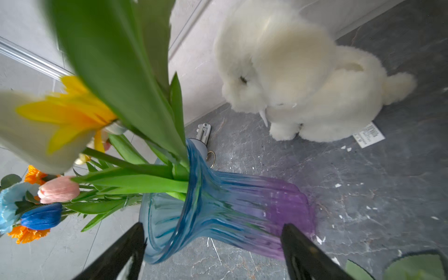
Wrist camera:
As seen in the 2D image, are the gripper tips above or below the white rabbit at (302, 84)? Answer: Below.
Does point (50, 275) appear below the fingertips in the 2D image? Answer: Yes.
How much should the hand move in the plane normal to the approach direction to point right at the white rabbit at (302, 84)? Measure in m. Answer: Right by 0.073 m and up by 0.068 m.
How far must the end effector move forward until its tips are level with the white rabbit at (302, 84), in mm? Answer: Around 78 mm.
